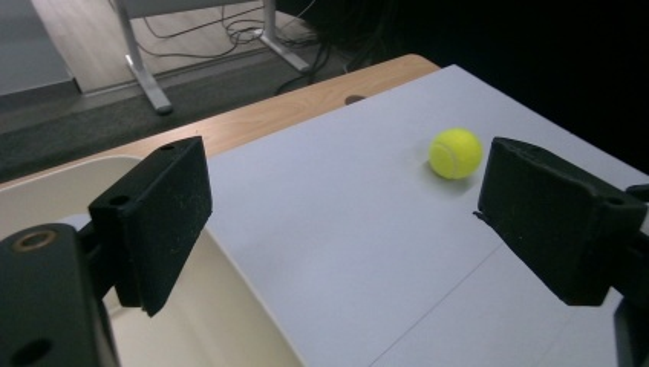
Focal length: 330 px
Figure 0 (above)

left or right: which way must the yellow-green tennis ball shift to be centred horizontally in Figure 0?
Left.
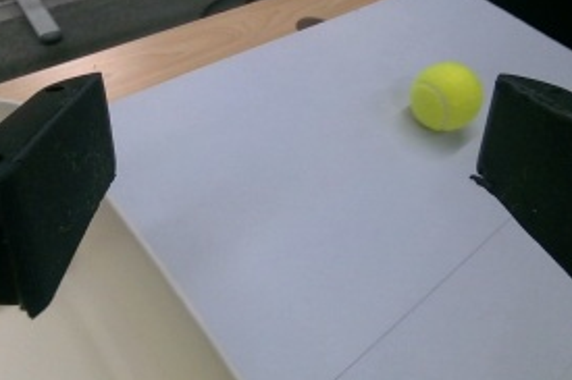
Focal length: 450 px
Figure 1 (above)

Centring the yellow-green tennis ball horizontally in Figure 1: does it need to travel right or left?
Left.
